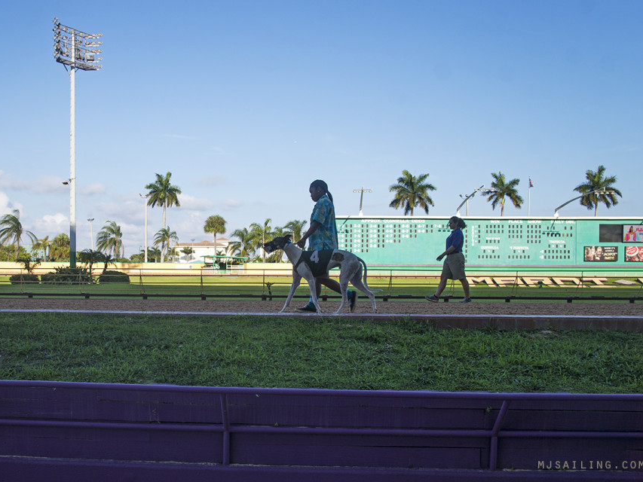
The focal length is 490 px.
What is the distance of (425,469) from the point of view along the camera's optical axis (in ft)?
11.0

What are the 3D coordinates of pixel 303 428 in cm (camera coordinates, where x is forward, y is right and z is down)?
(333, -12, 128)

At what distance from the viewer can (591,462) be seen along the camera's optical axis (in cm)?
332

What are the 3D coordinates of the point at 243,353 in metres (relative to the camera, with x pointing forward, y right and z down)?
(4.89, -0.78, 1.13)

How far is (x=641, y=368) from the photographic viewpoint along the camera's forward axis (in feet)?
15.2

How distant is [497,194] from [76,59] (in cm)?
4734

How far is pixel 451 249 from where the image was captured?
909cm

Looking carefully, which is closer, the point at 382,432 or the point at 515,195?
the point at 382,432

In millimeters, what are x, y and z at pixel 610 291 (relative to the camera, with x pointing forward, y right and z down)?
(19657, 11689, 2059)

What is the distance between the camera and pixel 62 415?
11.8 ft

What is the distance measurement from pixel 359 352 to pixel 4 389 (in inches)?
121

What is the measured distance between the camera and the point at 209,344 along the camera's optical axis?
5.22 m

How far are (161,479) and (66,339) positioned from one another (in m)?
2.67

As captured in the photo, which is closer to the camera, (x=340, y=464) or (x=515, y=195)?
(x=340, y=464)

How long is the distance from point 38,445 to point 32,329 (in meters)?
2.63

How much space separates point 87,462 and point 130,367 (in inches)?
47.3

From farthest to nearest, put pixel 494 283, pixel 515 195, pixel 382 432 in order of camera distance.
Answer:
1. pixel 515 195
2. pixel 494 283
3. pixel 382 432

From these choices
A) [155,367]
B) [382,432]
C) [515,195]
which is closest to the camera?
[382,432]

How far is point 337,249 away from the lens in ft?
23.8

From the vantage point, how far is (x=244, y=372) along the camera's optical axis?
4.47 m

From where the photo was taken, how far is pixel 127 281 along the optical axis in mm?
29232

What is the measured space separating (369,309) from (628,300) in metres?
7.79
